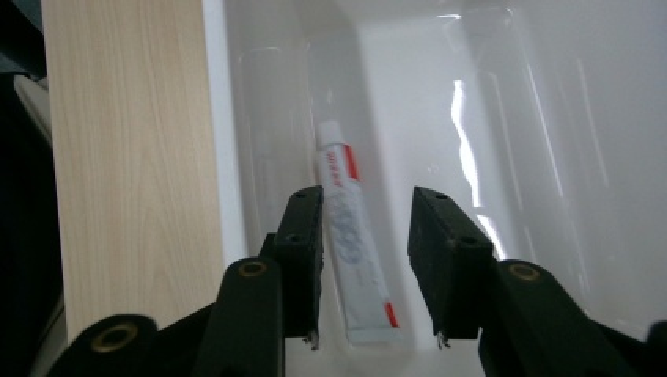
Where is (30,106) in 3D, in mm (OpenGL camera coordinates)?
(-309, 84, -347)

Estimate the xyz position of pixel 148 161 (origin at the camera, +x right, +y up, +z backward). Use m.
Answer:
(-0.133, 0.020, -0.245)

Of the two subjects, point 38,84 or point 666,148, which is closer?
point 666,148

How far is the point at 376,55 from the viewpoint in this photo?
242 millimetres

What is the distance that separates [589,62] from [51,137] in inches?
18.36

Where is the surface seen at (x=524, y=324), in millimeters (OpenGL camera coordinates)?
(31, -22, -55)

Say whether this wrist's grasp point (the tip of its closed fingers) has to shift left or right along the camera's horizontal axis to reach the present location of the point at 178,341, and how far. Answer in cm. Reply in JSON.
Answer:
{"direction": "left", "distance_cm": 3.6}

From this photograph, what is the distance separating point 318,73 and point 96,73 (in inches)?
6.73

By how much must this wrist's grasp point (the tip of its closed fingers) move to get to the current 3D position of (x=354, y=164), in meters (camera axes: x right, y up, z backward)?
(0.006, 0.023, -0.119)

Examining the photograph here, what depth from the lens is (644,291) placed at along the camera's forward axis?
202 millimetres

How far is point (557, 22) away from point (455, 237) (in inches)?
8.77

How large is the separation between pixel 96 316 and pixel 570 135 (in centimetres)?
33.6

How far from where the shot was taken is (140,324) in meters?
0.06

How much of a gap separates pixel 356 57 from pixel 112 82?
18.5cm

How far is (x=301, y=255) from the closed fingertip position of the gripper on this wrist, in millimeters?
43

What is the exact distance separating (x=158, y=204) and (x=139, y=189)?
0.062ft

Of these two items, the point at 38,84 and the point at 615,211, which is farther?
the point at 38,84

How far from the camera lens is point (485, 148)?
0.23m

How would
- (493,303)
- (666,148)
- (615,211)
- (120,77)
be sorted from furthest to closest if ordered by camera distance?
(120,77)
(615,211)
(666,148)
(493,303)

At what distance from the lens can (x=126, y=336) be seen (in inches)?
2.13

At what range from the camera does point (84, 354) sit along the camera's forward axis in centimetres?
5.1

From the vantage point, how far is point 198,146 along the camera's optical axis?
0.24m

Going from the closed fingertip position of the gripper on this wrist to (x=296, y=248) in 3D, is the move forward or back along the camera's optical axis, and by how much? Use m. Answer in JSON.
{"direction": "back", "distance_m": 0.040}

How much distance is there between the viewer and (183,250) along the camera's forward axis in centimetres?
23.3

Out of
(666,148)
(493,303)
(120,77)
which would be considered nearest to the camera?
(493,303)

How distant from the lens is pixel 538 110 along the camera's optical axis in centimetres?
22.6
